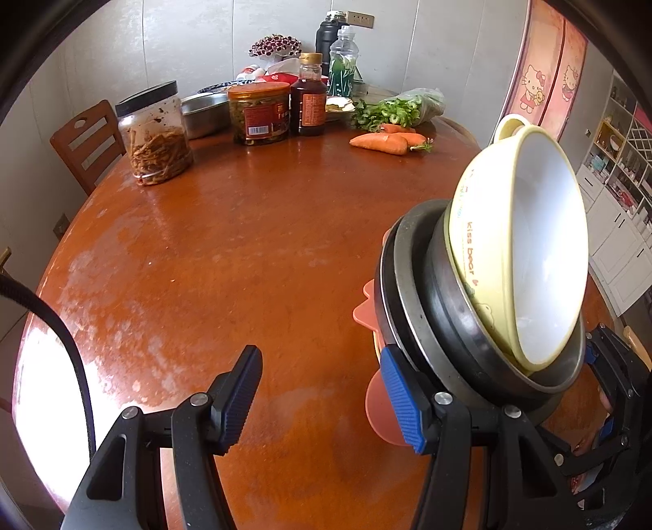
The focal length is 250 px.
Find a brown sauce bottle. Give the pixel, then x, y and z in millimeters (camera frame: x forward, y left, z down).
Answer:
(310,96), at (314, 21, -297)

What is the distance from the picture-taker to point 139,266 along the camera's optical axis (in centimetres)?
19.5

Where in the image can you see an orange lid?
[258,89]

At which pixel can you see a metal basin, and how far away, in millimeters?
(203, 112), 327 millimeters

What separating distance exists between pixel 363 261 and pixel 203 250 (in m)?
0.145

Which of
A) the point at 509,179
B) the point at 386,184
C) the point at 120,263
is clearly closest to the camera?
the point at 509,179

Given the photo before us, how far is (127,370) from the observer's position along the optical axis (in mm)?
137

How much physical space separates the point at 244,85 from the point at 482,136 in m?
1.589

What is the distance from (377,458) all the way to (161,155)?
0.399 meters

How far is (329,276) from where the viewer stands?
0.660 ft

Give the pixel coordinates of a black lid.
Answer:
[146, 98]

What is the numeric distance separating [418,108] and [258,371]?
0.575 m

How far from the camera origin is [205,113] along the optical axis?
0.332 metres

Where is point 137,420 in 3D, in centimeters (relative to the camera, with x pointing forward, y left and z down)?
(5.8, 6.3, 4.6)

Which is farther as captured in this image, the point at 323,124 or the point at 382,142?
the point at 323,124

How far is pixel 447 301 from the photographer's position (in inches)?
3.60

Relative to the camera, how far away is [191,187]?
272 millimetres

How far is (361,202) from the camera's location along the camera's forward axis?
26.5cm

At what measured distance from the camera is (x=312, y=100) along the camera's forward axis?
0.319 metres

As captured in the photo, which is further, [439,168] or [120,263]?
[439,168]

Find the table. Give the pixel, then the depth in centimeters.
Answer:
(244,252), 21.1 centimeters

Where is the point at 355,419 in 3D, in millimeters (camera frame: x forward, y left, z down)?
(138, -20, 83)

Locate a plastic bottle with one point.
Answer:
[342,67]
